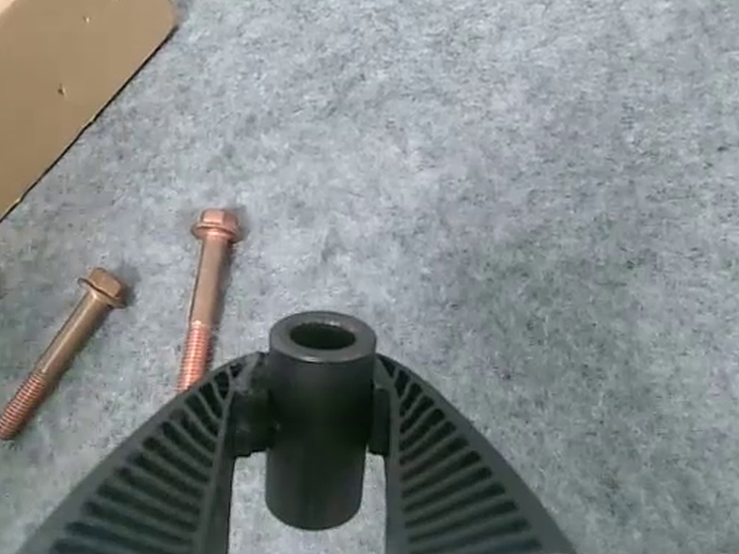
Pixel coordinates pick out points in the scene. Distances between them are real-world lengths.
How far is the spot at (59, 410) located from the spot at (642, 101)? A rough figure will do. Around 0.26 m, point to point.
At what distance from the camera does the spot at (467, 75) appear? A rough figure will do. Roughly 0.28 m.
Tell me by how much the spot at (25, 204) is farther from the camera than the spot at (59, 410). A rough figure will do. By about 0.05 m.
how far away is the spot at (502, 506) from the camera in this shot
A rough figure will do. About 0.09 m from the camera.
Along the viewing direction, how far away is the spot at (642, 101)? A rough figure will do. Roughly 0.25 m.
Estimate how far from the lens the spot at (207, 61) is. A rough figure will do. 0.31 m, roughly.
